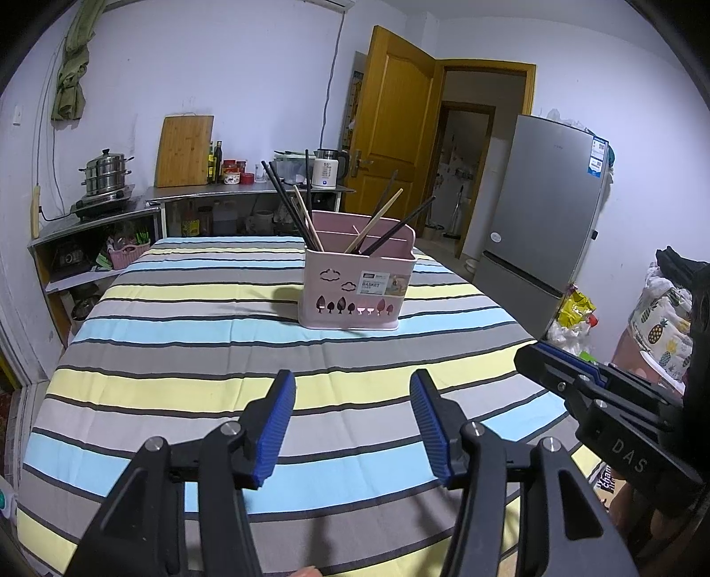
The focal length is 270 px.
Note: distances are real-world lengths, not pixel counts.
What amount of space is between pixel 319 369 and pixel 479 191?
322.5 centimetres

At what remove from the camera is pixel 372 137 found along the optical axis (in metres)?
1.563

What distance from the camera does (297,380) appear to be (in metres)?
0.282

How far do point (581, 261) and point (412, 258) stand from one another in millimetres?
1436

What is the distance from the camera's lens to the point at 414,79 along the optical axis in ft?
4.775

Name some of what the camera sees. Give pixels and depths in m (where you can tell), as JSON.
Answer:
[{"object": "grey fridge", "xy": [546, 213], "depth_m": 0.954}, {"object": "kettle", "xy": [328, 168], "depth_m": 1.400}, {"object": "striped tablecloth", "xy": [177, 355], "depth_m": 0.271}, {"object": "counter", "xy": [249, 190], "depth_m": 1.200}, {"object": "pink utensil basket", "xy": [355, 289], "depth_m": 0.353}, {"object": "steamer pot", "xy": [106, 173]}]

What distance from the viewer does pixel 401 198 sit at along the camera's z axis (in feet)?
6.619

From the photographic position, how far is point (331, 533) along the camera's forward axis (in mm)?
150

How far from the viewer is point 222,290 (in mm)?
404

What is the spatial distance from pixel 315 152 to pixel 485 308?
1.345 metres

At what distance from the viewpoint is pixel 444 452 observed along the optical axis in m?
0.070

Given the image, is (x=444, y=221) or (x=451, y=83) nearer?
(x=451, y=83)

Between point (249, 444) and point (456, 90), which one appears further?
point (456, 90)

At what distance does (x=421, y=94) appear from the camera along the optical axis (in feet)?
5.140

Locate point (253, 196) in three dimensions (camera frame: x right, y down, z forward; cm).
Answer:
(-61.9, -68.9, 156.1)

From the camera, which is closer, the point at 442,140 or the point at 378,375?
the point at 378,375

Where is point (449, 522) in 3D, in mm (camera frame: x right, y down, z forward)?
(82, 181, 163)

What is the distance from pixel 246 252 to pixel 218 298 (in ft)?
0.653
